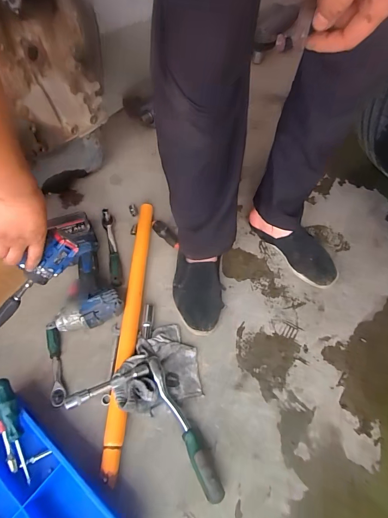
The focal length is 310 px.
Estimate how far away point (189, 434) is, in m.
0.53
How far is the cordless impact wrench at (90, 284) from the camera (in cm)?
68.0
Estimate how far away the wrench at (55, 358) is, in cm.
60.1
